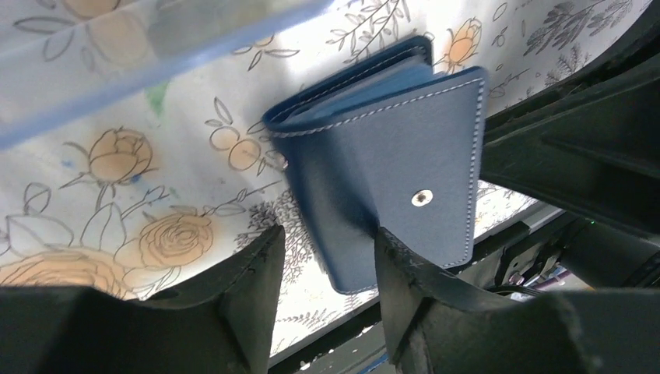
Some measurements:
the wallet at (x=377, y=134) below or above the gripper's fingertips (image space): above
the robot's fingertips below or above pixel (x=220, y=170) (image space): below
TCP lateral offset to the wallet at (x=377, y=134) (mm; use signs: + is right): 19
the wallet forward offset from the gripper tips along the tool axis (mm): 12
